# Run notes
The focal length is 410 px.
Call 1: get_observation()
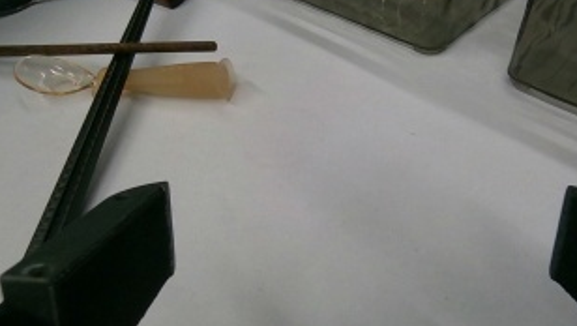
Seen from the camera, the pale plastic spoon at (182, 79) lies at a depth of twenty-two centimetres.
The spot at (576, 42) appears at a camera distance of sixteen centimetres.
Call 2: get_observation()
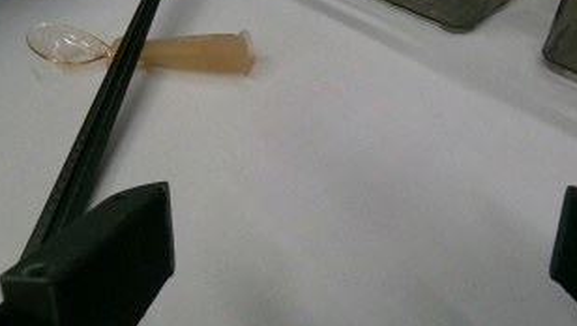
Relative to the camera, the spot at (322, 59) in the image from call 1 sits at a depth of twenty-three centimetres.
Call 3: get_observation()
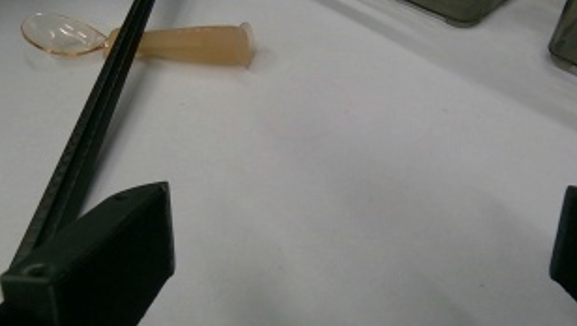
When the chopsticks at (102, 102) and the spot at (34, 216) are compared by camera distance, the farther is the chopsticks at (102, 102).
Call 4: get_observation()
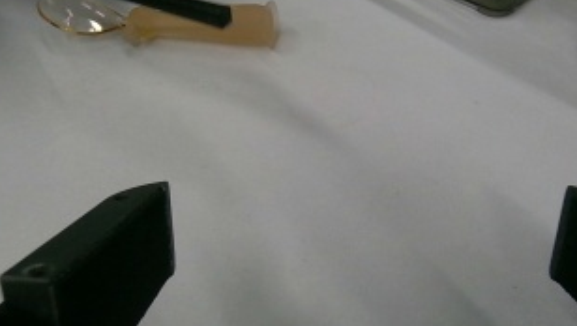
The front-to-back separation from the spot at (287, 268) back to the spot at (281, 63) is six centimetres.
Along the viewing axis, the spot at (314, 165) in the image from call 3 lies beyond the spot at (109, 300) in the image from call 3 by nine centimetres.
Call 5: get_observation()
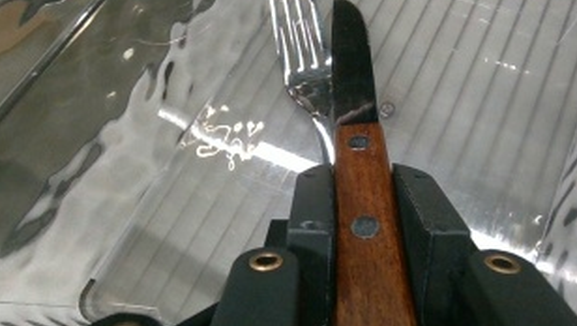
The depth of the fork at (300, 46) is eighteen centimetres.
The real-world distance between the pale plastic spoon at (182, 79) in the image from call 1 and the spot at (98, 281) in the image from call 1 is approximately seventeen centimetres.
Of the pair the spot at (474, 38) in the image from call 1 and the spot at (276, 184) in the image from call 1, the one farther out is the spot at (474, 38) in the image from call 1.
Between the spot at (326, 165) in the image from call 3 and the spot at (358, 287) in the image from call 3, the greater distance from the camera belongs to the spot at (326, 165) in the image from call 3.
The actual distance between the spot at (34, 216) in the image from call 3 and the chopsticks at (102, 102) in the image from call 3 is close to six centimetres.
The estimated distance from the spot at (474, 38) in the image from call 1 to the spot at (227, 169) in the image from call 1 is fifteen centimetres.
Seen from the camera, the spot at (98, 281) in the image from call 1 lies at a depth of seven centimetres.
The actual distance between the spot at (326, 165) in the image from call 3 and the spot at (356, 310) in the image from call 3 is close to six centimetres.
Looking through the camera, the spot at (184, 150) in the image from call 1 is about twenty centimetres away.
